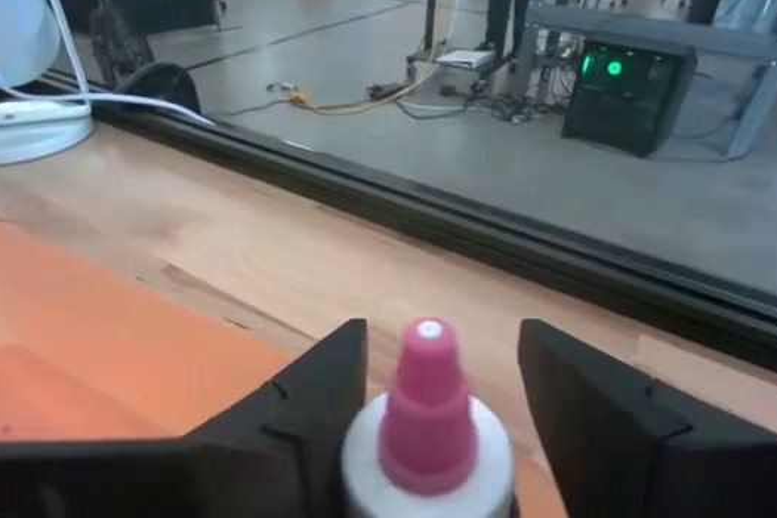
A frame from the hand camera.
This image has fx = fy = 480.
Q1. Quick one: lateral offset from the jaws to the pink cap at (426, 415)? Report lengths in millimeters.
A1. Left by 6 mm.

